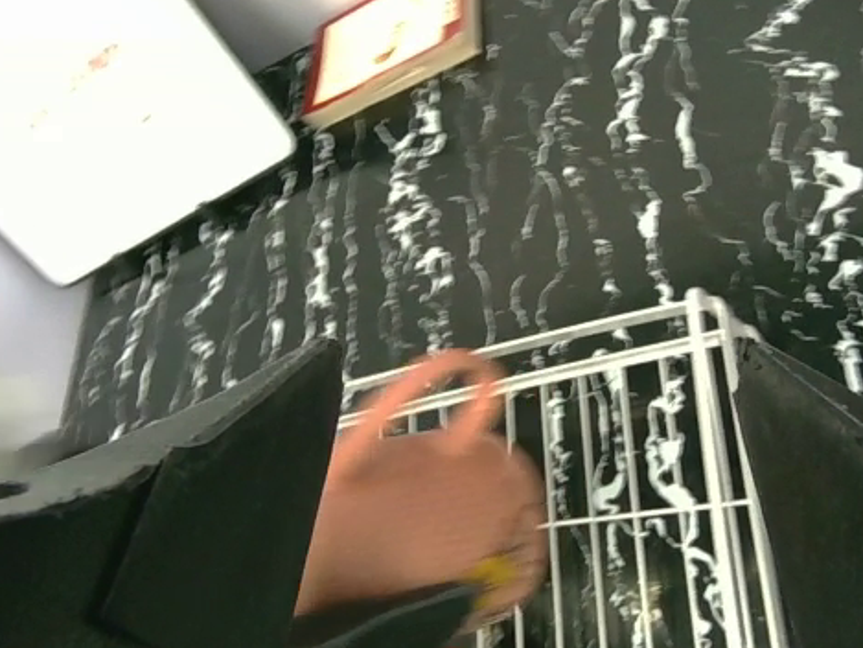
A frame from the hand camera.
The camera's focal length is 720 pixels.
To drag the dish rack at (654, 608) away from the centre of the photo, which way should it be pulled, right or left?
right

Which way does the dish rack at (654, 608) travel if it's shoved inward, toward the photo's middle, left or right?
left

